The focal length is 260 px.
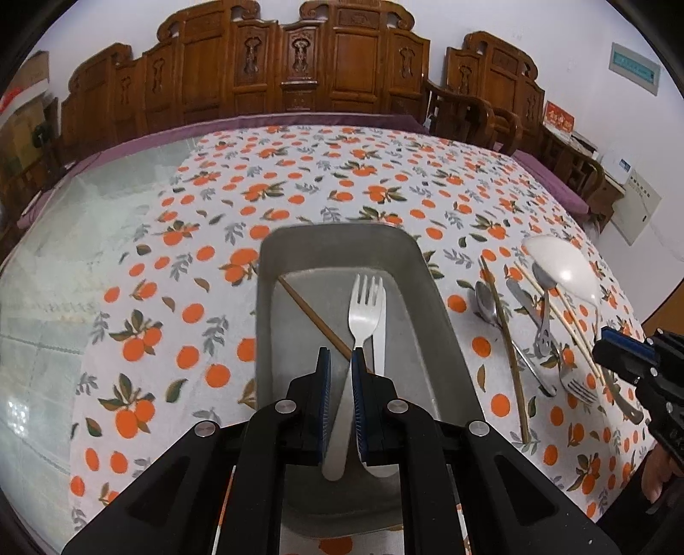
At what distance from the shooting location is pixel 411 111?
100.8 cm

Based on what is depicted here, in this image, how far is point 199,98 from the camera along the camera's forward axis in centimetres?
83.6

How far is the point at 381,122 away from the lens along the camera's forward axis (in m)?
0.912

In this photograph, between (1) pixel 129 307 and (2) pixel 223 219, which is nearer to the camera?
(1) pixel 129 307

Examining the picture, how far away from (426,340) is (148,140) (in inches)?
51.59

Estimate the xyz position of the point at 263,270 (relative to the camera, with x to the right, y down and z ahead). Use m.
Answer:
(-0.058, -0.015, 0.189)

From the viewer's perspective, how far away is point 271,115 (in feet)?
2.972

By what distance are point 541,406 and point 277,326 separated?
0.827 feet

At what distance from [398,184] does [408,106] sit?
3.188 ft

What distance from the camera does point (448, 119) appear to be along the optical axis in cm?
78.7

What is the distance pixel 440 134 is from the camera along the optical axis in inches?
33.89

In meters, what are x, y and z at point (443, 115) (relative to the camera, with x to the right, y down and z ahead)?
(0.405, -0.694, 0.812)

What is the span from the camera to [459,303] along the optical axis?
0.783ft

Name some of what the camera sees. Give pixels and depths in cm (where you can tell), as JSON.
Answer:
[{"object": "metal fork", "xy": [577, 387]}, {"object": "brown chopstick", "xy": [312, 316], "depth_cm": 21.1}, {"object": "white knife", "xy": [379, 342], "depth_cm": 19.7}, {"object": "white plastic fork", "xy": [364, 312], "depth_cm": 20.7}, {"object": "grey metal tray", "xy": [432, 299], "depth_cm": 18.3}]

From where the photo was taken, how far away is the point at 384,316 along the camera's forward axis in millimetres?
207

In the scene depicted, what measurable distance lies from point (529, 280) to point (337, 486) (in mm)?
309

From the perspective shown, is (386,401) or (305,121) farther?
(305,121)

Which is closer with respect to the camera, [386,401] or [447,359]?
[386,401]
